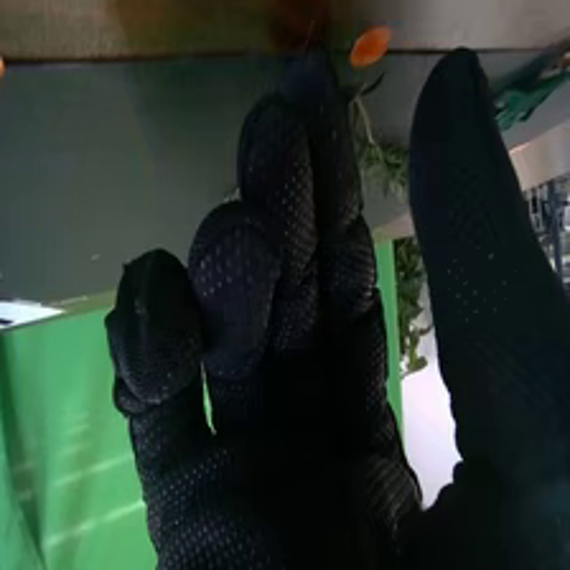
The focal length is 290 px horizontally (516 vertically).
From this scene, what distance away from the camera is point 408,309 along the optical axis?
2.65m

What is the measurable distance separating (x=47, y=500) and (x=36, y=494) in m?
0.04

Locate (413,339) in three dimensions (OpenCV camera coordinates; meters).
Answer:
(1.165, 0.296, 2.656)

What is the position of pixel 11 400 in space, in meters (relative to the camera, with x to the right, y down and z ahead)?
(-1.071, 0.257, 1.107)

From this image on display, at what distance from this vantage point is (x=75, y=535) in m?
1.15

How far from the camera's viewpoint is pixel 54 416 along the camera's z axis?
3.779 ft

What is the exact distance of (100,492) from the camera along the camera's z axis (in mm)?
1191

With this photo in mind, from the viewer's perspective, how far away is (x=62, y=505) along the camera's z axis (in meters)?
1.14

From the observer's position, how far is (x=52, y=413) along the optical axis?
3.774 ft

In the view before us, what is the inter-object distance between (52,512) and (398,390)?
5.249 ft

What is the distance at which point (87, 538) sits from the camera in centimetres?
116.7

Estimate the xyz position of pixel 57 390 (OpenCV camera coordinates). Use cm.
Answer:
(-93.9, 24.7, 116.0)

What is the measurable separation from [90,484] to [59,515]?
11.3 centimetres

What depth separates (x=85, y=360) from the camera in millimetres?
1195

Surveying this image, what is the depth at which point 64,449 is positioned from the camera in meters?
1.16
